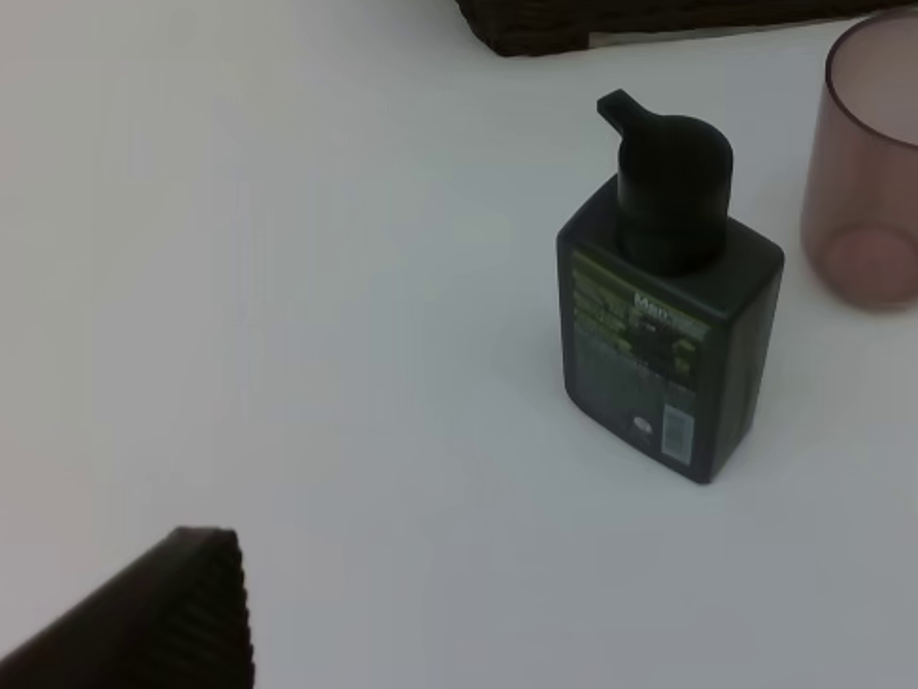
Do you need to move left to be aligned with the mauve cup? -> nope
Should you shift left or right to be lined up with the dark green bottle? -> For the dark green bottle, it's right.
find the forward offset of the dark green bottle from the fingertips along the gripper's axis -> Close to 19.6cm.
